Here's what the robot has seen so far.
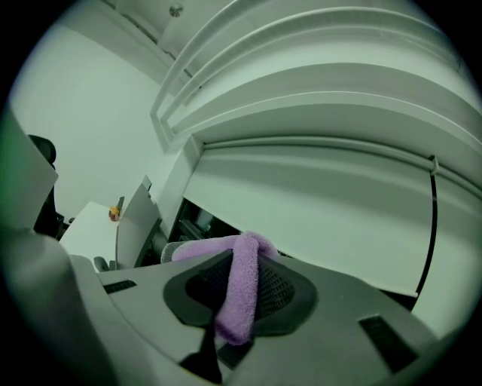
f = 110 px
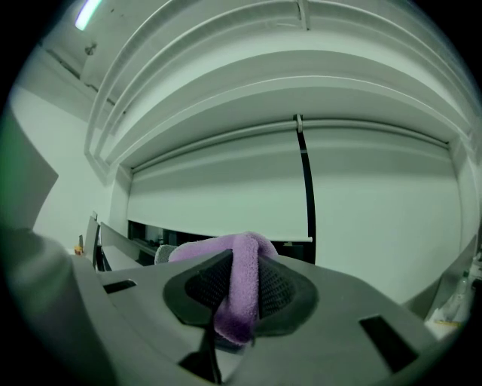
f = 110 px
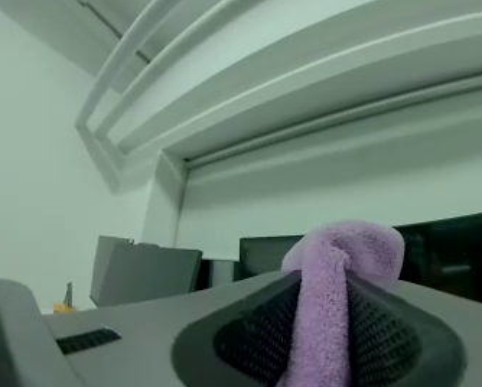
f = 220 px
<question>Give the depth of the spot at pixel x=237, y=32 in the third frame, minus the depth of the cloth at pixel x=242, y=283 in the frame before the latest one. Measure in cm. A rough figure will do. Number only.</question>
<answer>96</answer>
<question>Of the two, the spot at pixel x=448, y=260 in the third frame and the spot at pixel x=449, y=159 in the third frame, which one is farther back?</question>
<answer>spot at pixel x=449, y=159 in the third frame</answer>
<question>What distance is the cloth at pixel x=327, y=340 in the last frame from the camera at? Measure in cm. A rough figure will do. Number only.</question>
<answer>8</answer>
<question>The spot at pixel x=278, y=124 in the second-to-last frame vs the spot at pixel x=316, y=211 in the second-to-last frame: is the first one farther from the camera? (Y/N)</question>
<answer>Y.</answer>
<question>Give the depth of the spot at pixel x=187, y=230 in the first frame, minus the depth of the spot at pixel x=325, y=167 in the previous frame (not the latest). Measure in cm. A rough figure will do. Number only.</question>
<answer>54</answer>
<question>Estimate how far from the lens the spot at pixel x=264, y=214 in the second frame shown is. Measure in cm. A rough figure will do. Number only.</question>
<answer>53</answer>
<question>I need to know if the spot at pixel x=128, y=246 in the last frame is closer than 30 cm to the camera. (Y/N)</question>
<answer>N.</answer>
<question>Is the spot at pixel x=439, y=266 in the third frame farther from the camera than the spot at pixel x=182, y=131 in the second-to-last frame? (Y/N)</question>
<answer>N.</answer>
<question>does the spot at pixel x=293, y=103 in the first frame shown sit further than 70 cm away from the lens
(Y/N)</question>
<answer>N.</answer>
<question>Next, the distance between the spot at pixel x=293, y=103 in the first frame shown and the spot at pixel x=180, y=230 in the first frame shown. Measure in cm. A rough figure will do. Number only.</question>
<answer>143</answer>
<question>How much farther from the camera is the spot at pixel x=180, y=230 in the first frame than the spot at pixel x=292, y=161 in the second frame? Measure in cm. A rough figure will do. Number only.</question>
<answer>58</answer>
